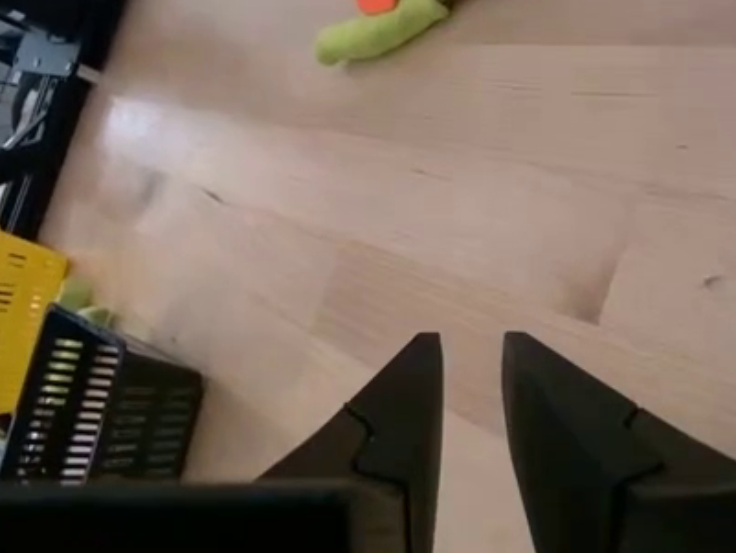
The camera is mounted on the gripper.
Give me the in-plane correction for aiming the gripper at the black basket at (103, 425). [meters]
0.154 left, 0.110 down

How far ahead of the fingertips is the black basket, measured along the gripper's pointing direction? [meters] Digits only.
0.128

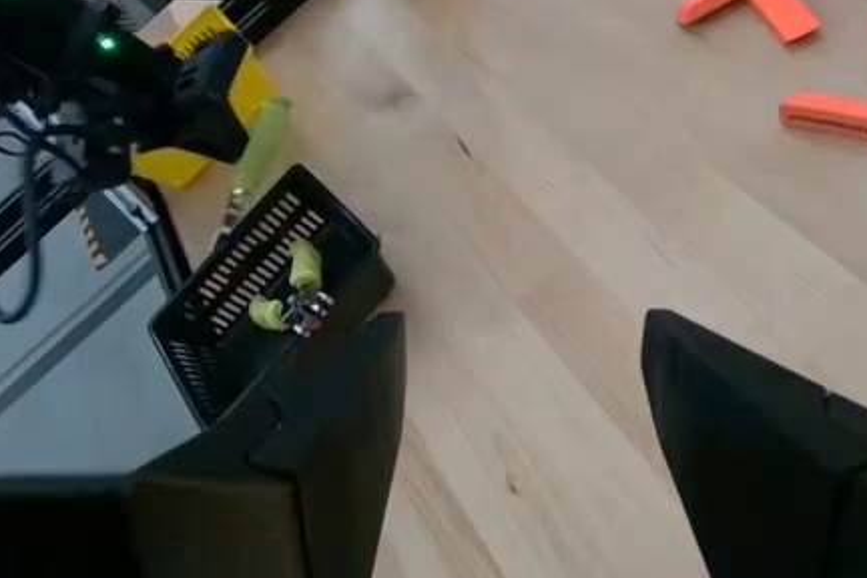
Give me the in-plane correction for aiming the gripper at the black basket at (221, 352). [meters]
0.192 left, 0.194 down

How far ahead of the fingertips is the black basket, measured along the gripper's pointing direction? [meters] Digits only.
0.313

